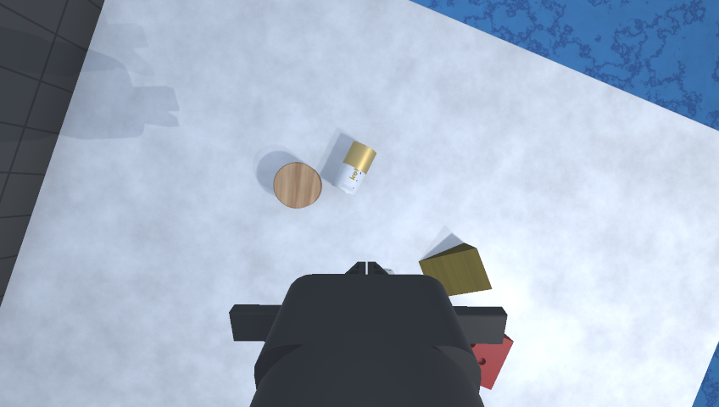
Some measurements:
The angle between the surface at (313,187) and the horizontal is 0 deg.
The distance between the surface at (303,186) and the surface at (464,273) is 0.230 m.
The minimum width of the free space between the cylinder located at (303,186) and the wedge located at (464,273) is 0.159 m.
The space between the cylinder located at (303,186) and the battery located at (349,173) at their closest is 0.013 m.
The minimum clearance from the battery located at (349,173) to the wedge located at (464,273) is 0.125 m.
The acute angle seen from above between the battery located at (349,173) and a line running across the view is 63 deg.
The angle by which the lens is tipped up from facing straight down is 4 deg.
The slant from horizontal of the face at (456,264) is 29 deg.
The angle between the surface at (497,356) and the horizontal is 0 deg.
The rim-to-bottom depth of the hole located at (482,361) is 0.005 m.
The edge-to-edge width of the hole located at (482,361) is 0.010 m.
